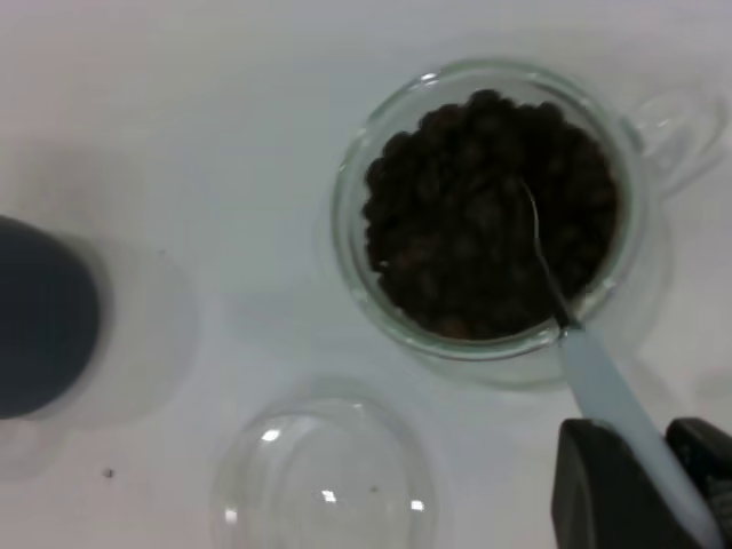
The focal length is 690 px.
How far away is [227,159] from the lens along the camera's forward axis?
12.94 inches

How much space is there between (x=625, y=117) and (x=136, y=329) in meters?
0.229

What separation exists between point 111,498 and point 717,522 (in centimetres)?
26.9

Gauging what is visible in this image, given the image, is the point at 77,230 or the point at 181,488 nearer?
the point at 181,488

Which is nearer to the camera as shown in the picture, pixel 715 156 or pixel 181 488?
pixel 715 156

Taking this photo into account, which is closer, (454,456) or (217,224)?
(454,456)

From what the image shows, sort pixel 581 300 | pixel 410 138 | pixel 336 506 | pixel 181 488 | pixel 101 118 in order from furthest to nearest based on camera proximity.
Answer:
pixel 101 118 > pixel 181 488 > pixel 336 506 > pixel 410 138 > pixel 581 300

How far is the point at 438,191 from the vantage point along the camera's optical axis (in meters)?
0.211

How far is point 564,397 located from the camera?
0.249 m

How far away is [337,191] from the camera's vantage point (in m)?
0.217

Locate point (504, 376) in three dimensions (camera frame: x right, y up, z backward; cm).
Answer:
(5.4, -3.6, -25.8)

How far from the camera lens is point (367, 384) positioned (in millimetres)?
278

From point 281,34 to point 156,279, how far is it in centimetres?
13.1

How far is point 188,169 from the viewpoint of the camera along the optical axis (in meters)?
0.336

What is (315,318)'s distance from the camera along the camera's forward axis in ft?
0.961

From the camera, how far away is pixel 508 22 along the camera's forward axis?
0.290 m

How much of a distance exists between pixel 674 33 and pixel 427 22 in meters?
0.100

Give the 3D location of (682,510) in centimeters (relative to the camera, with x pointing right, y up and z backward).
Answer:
(5.3, -3.8, -11.7)

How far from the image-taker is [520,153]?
0.201 m

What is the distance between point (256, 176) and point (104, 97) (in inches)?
4.31

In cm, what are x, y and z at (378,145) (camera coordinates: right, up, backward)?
(0.6, 4.2, -21.7)

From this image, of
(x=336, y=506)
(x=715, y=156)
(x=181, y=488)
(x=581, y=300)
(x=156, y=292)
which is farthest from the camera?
(x=156, y=292)

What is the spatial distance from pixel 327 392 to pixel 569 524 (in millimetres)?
174
